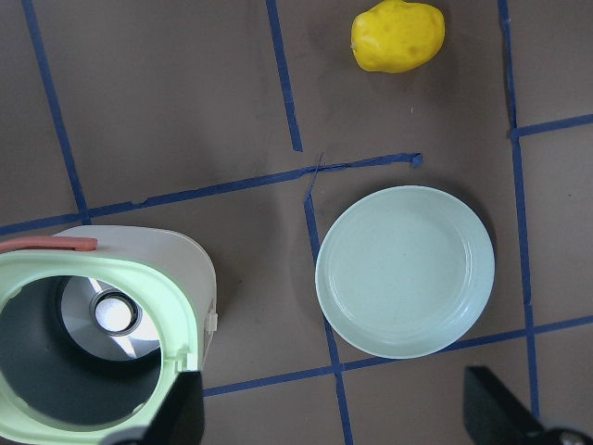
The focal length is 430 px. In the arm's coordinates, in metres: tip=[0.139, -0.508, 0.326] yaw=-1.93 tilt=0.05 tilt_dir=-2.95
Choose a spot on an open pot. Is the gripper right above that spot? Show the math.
Open pot: pixel (92, 343)
Where the gripper would land: (303, 235)
Gap right in the image ≈ -0.222 m
Gap up in the image ≈ -0.100 m
Image right, in the arm's axes = (cos(yaw), sin(yaw)) = (cos(-1.93), sin(-1.93)) = (-0.352, -0.936)
Image up, in the arm's axes = (-sin(yaw), cos(yaw)) = (0.936, -0.352)
Move = gap right · image right + gap up · image up = -0.222 · (-0.352, -0.936) + (-0.100) · (0.936, -0.352) = (-0.015, 0.243) m
Goal = tip + move = (0.139, -0.508) + (-0.015, 0.243) = (0.124, -0.265) m
Distance to move = √((-0.015)² + 0.243²) = 0.243 m
Lined up (within 0.02 m)? 0.243 ≥ 0.02, so no
